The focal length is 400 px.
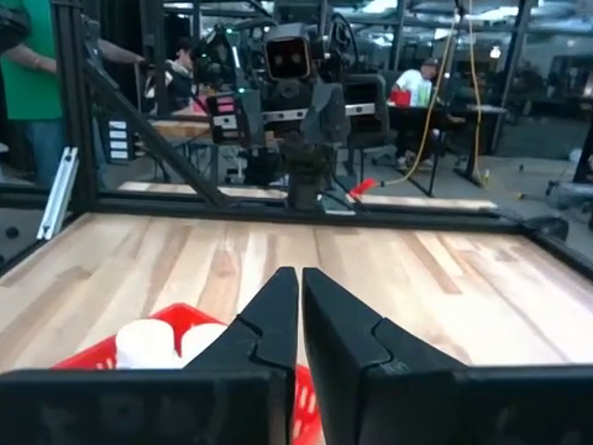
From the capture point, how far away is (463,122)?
3758mm

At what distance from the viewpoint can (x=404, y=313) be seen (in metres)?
0.439

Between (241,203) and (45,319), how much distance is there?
36.1 cm

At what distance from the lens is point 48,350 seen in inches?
13.11

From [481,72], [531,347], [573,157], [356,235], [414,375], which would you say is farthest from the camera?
[573,157]

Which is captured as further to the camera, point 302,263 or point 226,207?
point 226,207

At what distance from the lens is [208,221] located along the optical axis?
25.27 inches

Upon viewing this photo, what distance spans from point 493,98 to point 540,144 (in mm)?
750

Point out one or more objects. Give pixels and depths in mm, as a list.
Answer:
- basket [88,356]: 254 mm

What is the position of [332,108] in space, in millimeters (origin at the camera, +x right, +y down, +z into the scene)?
(34, -110, 392)

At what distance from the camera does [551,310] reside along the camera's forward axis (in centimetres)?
47.1

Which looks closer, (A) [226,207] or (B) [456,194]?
(A) [226,207]

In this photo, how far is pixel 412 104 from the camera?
3.712 meters

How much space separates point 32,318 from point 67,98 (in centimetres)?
35.2

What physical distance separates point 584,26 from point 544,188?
5.560ft

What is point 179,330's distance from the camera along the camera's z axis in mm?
302

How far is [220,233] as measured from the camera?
1.995ft

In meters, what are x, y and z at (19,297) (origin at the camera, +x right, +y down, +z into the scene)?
(-0.291, 0.078, 0.401)
